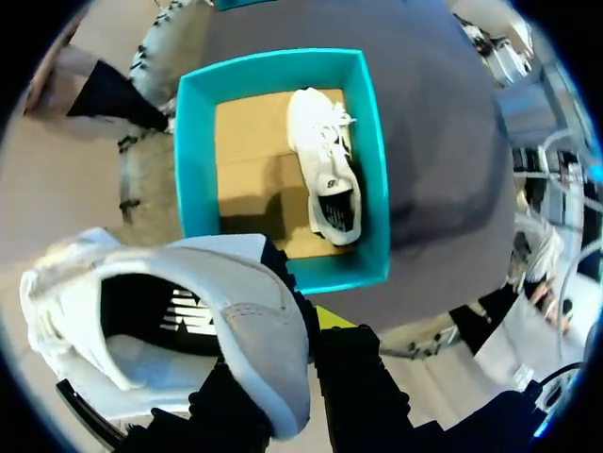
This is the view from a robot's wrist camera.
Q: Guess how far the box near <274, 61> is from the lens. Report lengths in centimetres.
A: The box near <274, 61> lies at roughly 23 cm from the camera.
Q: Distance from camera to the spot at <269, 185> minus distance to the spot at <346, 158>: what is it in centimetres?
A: Taking the spot at <346, 158> as the reference, the spot at <269, 185> is farther away by 8 cm.
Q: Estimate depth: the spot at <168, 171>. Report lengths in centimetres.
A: The spot at <168, 171> has a depth from the camera of 113 cm.
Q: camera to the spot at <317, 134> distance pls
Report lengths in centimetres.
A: From where the picture was taken, the spot at <317, 134> is about 29 cm away.
